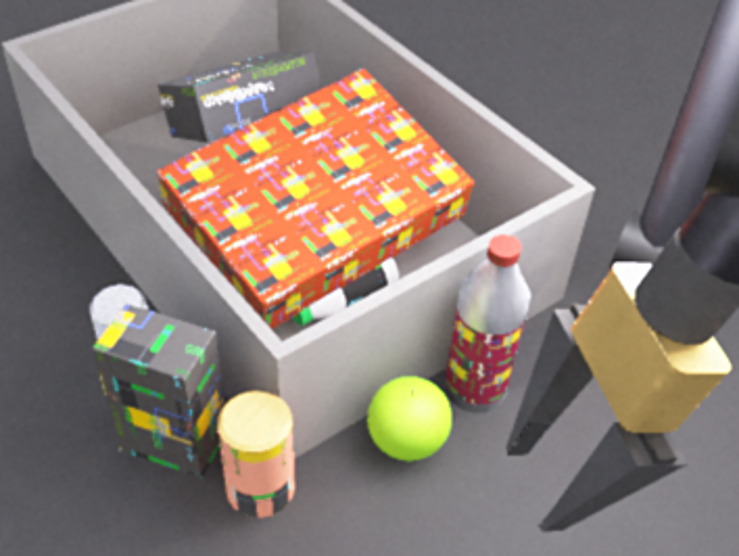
Please determine whether the box located at (161,387) is closer to the camera than the spot at (145,145).
a. Yes b. No

a

What's the camera's distance to the can located at (257,452)?
a. 126.3 cm b. 197.4 cm c. 80.9 cm

c

Compute the norm of the vector from the box located at (161,387) to the can located at (257,452).
a. 6.7 cm b. 10.5 cm c. 16.4 cm

b

Give the range difference of the spot at (216,63) relative to the spot at (178,289).
a. 37.1 cm b. 24.3 cm c. 15.9 cm d. 56.6 cm

a

